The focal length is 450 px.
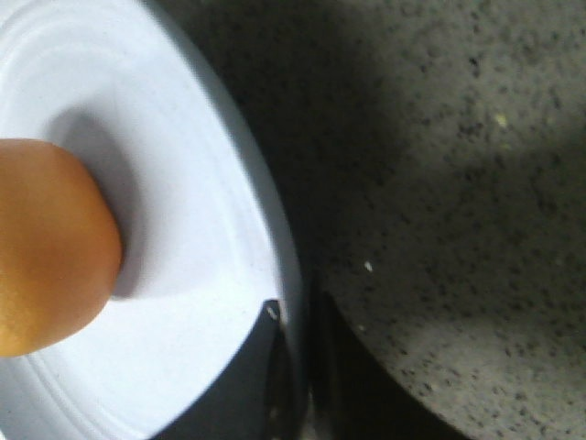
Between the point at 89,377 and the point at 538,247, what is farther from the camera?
the point at 89,377

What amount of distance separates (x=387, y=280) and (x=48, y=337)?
0.110m

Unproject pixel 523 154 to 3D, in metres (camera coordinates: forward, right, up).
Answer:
(0.116, 0.060, 0.014)

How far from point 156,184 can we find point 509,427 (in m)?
0.134

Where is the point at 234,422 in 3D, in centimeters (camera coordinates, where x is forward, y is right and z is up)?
(6.5, -0.8, -3.0)

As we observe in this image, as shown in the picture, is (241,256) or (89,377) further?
(89,377)

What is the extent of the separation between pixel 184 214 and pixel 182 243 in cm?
1.0

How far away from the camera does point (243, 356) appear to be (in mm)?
86

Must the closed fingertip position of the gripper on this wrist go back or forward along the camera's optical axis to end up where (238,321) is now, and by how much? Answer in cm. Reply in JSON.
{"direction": "forward", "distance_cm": 2.6}

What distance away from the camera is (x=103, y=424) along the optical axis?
19.4 centimetres

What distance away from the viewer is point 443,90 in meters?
0.124

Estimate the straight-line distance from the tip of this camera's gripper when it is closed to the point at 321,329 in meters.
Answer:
0.023

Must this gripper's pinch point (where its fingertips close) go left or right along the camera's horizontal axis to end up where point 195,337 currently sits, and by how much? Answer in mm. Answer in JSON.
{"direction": "left", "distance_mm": 36}

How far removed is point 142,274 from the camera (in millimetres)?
165

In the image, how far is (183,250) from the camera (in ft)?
0.501

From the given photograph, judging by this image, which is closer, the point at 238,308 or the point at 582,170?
the point at 582,170

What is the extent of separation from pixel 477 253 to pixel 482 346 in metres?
0.029

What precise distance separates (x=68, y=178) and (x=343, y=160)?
3.71 inches

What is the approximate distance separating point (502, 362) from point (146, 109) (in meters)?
0.134

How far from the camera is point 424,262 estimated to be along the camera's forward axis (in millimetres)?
138

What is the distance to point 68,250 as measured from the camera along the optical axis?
5.71 inches

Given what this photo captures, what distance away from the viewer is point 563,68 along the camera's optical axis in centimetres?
10.7

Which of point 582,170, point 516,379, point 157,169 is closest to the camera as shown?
point 582,170

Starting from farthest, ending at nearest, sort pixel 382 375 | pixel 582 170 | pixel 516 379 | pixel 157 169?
pixel 157 169
pixel 516 379
pixel 582 170
pixel 382 375

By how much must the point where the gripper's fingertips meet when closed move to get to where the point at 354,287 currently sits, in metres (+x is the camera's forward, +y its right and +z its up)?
(0.040, 0.019, 0.005)

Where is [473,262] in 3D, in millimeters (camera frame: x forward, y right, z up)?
(130, 53, -15)

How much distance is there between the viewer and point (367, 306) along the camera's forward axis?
15.5 centimetres
